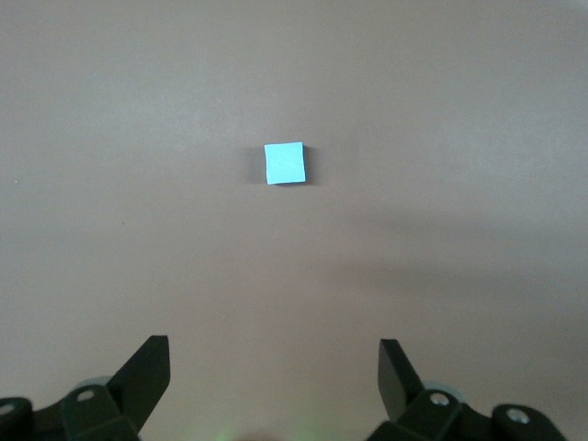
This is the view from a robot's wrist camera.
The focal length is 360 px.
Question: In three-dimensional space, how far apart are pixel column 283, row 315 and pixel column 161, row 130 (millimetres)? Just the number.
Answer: 385

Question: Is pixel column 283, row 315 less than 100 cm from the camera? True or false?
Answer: true

